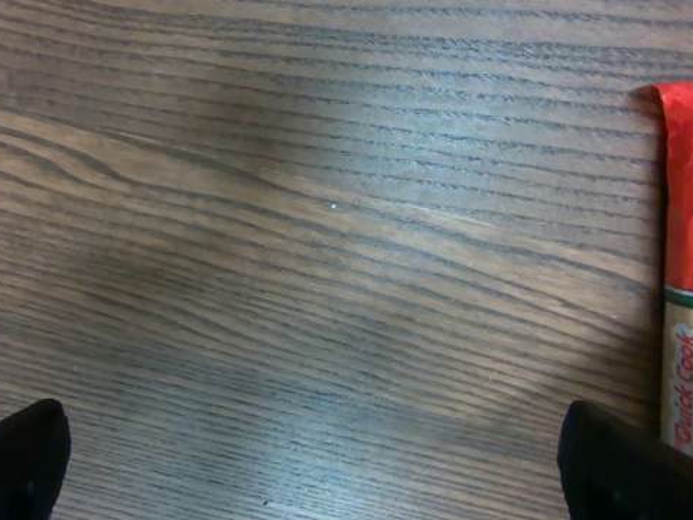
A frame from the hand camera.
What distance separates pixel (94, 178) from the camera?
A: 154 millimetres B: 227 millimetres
A

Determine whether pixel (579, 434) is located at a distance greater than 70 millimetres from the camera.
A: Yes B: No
A

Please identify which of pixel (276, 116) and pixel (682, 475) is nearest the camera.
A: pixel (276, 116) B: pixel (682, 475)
B

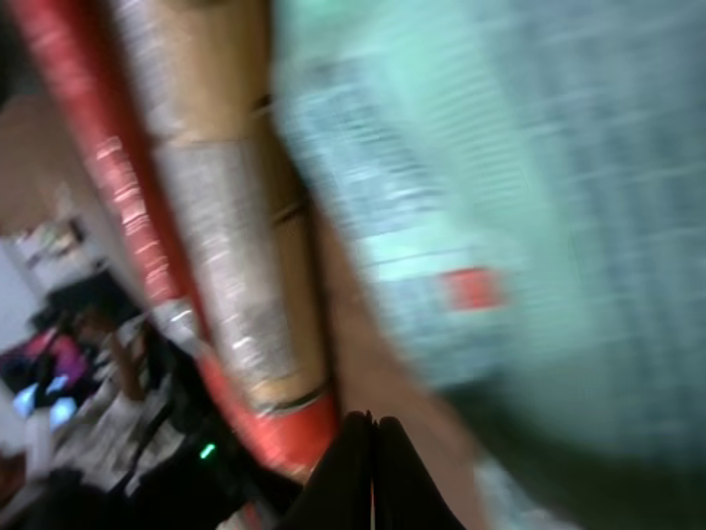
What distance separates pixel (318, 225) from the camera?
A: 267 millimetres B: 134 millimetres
B

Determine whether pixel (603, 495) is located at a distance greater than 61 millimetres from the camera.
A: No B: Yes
B

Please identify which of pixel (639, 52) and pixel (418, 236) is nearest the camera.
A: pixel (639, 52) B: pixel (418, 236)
A

